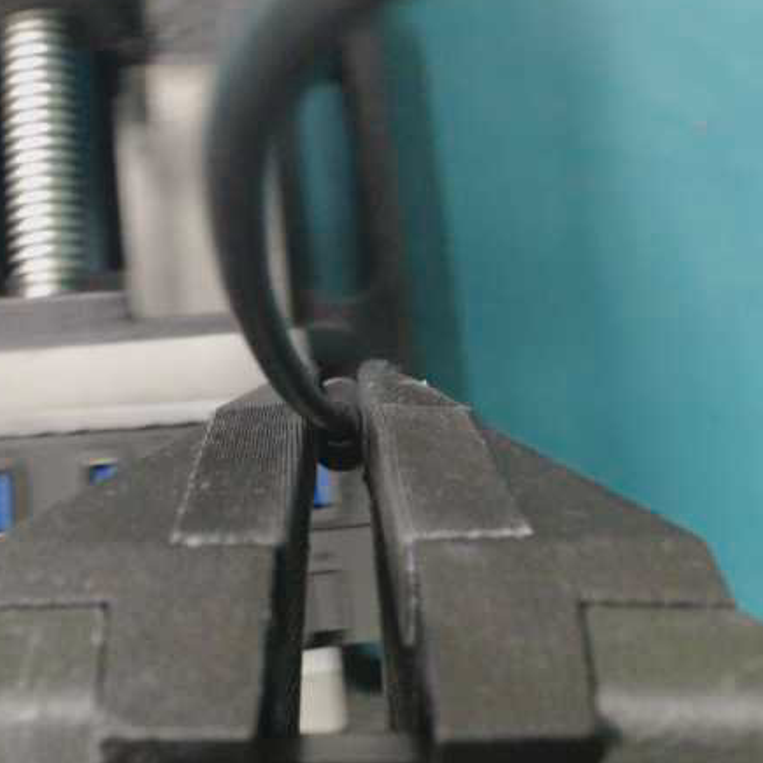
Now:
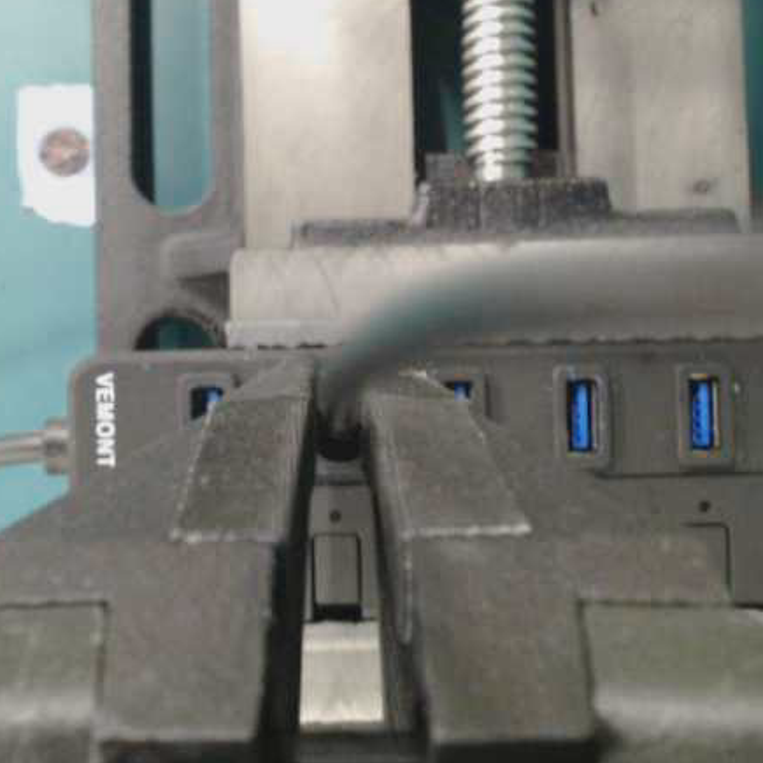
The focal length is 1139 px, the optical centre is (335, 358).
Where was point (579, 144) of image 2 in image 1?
[134, 264]
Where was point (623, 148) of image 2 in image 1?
[173, 264]
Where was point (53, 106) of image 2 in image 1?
out of view
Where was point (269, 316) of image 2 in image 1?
out of view
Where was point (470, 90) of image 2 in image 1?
[20, 220]
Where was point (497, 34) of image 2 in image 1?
[39, 172]
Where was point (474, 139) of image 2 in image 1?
[23, 262]
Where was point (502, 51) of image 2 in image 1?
[45, 187]
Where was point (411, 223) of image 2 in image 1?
out of view
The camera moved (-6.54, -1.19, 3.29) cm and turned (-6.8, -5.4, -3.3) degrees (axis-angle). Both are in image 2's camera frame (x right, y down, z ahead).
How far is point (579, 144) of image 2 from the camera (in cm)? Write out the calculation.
Match in image 1: (134, 264)
Lens distortion: small
Without the rotation = (134, 264) rotated by (6.8, 5.4, 3.3) degrees = (250, 119)
Shift in x = 250 - 579 = -329 px
Pixels from centre = 250 - 335 = -85 px
Depth = (focal length * move right - pixels from centre * move ahead) / shift = (1139 * (-6.54) - (-85) * 3.29) / (-329) = (-7449.06 - (-279.65)) / (-329) = -7169.41 / (-329) = 21.8 cm
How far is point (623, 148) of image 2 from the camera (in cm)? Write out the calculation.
Match in image 1: (173, 264)
Lens distortion: small
Without the rotation = (173, 264) rotated by (6.8, 5.4, 3.3) degrees = (289, 121)
Shift in x = 289 - 623 = -334 px
Pixels from centre = 289 - 335 = -46 px
Depth = (focal length * move right - pixels from centre * move ahead) / shift = (1139 * (-6.54) - (-46) * 3.29) / (-334) = (-7449.06 - (-151.34)) / (-334) = -7297.72 / (-334) = 21.8 cm
